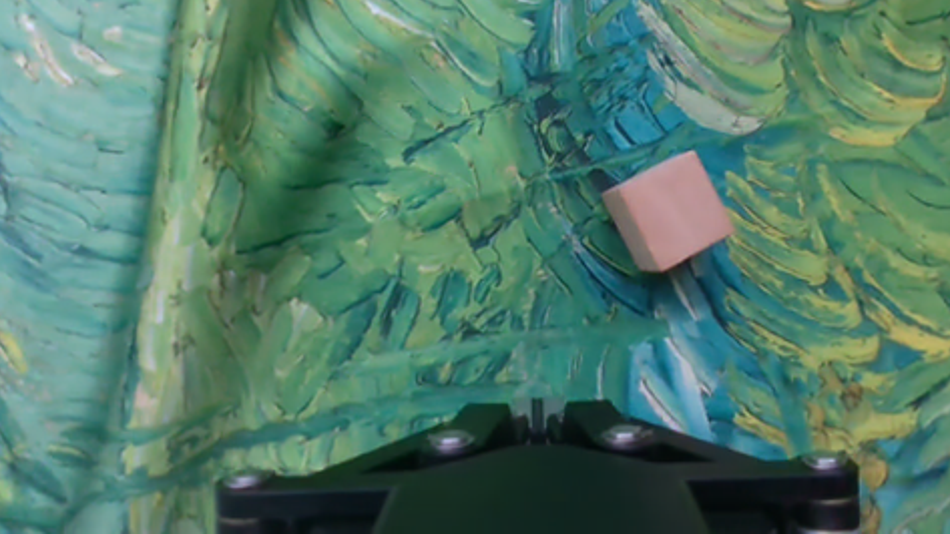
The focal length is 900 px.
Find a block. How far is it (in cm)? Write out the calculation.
Position in the image: (665, 209)
Edge pixels: (622, 238), (713, 190)
Apparent size = sqrt((713 - 622)^2 + (238 - 190)^2) = 103 px
True size ≈ 3.5 cm
Distance = focal length * true size / apparent size = 900 * 3.5 / 103 = 30.6 cm
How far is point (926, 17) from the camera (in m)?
0.34
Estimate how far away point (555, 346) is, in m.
0.32
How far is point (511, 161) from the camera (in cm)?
31.6
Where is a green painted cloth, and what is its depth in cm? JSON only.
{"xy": [314, 41], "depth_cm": 30.9}
